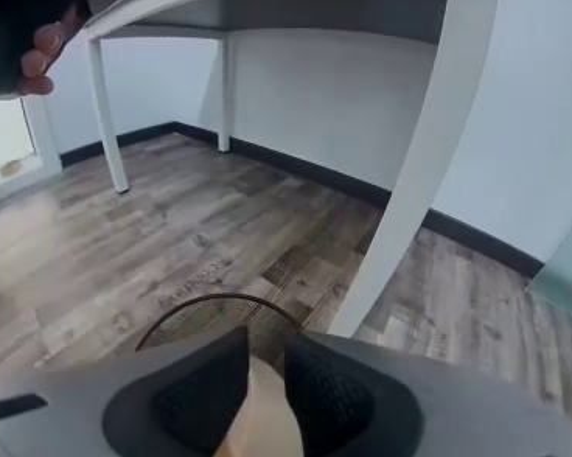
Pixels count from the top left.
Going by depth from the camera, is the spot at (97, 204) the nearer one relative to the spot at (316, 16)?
No

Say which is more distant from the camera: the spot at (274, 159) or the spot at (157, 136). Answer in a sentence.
Looking at the spot at (274, 159) and the spot at (157, 136), the one further back is the spot at (157, 136).

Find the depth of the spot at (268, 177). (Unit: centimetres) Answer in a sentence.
The distance from the camera to the spot at (268, 177) is 132.5 centimetres.

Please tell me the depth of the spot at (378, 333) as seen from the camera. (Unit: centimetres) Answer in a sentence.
The estimated depth of the spot at (378, 333) from the camera is 63.8 centimetres.

